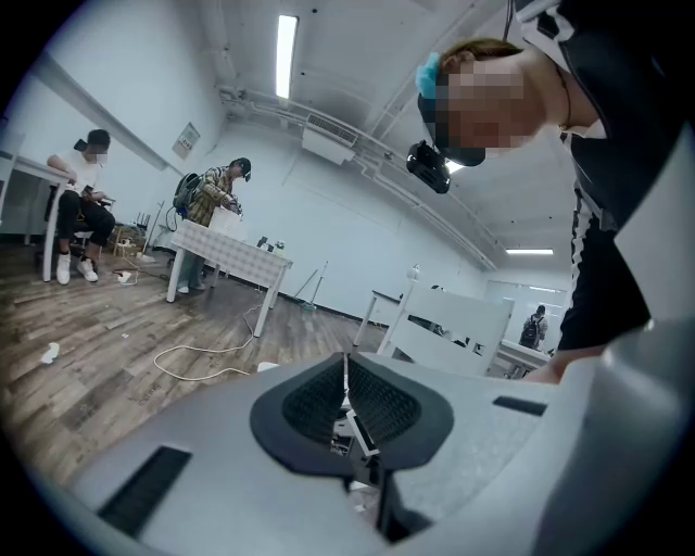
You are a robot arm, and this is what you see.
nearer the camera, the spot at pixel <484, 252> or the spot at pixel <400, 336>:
the spot at pixel <400, 336>
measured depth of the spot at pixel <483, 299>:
4.46 m
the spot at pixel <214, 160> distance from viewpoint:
2.31 m
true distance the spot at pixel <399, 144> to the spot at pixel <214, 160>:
3.70 m
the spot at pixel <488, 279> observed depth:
4.49 m
